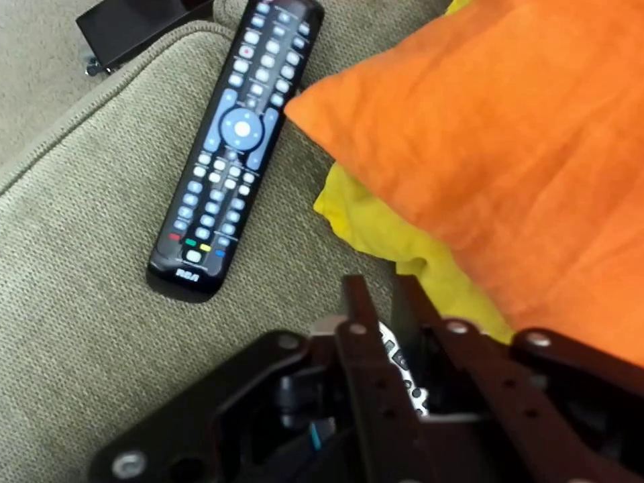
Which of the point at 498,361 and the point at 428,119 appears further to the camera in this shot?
the point at 428,119

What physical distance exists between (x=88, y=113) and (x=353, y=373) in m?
0.30

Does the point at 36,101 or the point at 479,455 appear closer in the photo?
the point at 479,455

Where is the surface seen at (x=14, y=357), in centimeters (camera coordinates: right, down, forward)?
(-20.2, 7.6, 31.1)

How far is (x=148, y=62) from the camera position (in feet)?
1.09

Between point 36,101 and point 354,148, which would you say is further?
point 36,101

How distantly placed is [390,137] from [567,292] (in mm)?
92

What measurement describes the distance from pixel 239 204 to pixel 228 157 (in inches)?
1.22

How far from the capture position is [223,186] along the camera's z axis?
312 mm

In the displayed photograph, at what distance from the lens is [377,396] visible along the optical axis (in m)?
0.09

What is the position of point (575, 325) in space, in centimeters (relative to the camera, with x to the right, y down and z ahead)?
(9.9, 3.3, 19.8)

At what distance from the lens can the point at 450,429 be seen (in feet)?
0.31

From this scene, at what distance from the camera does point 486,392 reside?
0.10m

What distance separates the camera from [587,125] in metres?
0.18

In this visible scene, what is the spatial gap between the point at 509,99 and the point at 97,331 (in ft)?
0.91

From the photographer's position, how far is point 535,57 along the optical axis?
18.7 cm

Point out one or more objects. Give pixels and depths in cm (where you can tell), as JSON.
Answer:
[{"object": "dark remote", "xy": [234, 143], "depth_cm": 31.3}, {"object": "grey-green seat", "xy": [62, 321], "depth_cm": 31.5}, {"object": "pale remote", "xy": [406, 373]}]

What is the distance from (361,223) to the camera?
301 millimetres
